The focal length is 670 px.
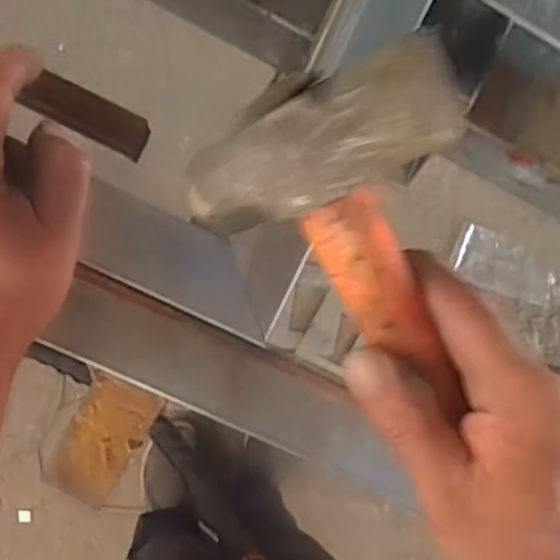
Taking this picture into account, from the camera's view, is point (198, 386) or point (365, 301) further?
point (198, 386)

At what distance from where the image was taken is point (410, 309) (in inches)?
10.22

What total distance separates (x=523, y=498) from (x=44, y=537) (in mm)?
1096

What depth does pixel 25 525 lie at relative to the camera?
3.638 feet

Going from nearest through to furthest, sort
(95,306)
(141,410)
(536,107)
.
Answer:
(95,306) < (536,107) < (141,410)

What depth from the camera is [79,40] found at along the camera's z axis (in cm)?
105.8

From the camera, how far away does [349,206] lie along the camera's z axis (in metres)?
0.248

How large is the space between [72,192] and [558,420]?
0.703 ft

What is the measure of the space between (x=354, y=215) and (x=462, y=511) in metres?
0.112

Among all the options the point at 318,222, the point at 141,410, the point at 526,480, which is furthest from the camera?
the point at 141,410

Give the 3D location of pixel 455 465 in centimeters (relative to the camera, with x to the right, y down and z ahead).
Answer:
(6.3, 6.7, 24.3)

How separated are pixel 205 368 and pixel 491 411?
147mm

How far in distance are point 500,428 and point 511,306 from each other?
3.416 ft

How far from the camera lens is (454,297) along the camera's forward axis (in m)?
0.260

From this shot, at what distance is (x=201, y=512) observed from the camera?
844mm

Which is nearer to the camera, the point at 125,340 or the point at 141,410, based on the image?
the point at 125,340

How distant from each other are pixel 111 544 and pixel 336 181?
110.5cm

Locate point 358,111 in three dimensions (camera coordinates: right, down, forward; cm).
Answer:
(2.4, -5.2, 22.4)

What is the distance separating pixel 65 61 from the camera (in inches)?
42.18

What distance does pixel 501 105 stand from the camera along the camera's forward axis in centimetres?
38.8

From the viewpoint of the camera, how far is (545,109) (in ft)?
1.302

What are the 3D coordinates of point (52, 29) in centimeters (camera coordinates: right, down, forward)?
(-35.2, -38.2, 104.9)

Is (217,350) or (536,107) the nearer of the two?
(217,350)
